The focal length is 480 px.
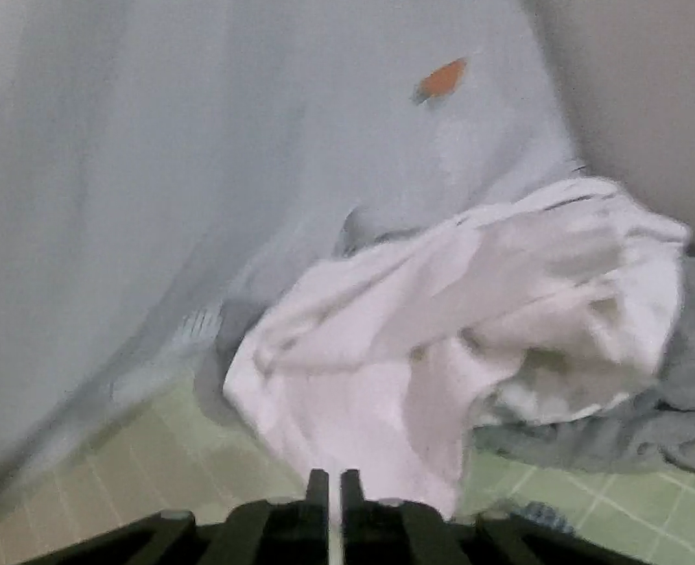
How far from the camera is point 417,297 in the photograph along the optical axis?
273 mm

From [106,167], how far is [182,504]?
0.240m

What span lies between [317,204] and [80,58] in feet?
0.801

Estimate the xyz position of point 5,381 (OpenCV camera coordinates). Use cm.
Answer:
(-24.9, 6.2, 28.1)

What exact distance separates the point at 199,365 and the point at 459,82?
37.1 cm

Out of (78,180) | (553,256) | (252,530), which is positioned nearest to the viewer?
(252,530)

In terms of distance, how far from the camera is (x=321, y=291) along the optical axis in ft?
1.086

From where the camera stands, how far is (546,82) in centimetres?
46.7

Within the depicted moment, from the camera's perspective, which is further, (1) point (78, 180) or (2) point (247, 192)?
(2) point (247, 192)

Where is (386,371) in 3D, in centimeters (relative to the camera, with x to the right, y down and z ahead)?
(2.3, 5.2, 28.0)

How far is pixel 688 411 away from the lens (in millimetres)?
246

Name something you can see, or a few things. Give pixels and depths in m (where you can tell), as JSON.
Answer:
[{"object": "crumpled white garment", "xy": [444, 333], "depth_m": 0.255}, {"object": "jeans", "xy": [541, 511]}, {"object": "pale carrot-print sheet", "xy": [100, 138], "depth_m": 0.296}]

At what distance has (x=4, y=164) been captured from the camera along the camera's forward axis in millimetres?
251

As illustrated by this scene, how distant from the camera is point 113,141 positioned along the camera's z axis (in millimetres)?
303

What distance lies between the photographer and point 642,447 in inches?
9.32

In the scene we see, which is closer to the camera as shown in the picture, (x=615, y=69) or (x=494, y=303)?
(x=494, y=303)

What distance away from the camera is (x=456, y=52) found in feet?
1.449

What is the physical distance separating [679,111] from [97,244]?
21.19 inches
